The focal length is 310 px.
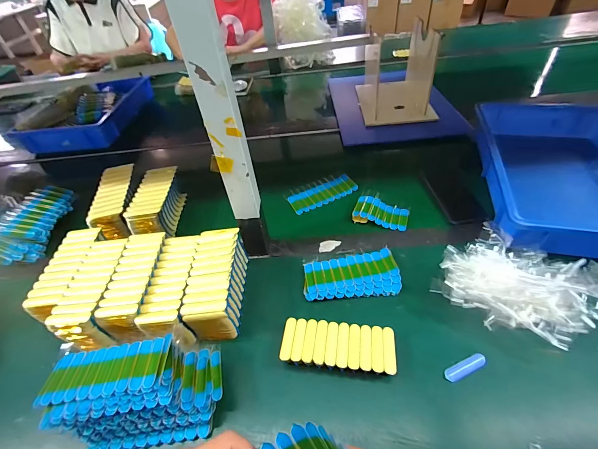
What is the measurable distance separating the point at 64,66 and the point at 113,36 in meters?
0.368

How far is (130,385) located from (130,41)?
6.373ft

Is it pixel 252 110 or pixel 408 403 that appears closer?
pixel 408 403

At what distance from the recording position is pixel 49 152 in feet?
3.201

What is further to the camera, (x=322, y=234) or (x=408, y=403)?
(x=322, y=234)

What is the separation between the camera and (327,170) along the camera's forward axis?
1287 millimetres

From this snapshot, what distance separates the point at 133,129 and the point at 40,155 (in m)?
0.291

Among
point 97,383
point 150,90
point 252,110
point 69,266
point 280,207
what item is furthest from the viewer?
point 252,110

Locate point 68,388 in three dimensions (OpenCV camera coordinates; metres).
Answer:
(-0.277, 0.196, 0.372)

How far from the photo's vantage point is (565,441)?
1.170 ft

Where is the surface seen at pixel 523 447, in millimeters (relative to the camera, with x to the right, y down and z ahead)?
(258, 256, 356)

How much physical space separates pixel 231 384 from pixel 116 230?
0.396m

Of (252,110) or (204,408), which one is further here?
(252,110)

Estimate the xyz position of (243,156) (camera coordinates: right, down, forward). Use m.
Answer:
(-0.079, -0.096, 0.440)

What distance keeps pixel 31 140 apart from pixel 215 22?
0.957 metres

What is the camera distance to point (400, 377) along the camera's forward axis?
1.365 feet

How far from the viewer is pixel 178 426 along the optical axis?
38.5cm

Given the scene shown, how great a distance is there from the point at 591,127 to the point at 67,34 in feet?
7.586

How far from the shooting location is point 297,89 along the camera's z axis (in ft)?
4.751

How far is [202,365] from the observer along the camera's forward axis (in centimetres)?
41.1

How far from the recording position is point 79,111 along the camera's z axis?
3.209ft

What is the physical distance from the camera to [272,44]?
1.199 m

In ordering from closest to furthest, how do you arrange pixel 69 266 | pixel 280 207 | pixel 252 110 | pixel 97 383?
pixel 97 383 < pixel 69 266 < pixel 280 207 < pixel 252 110
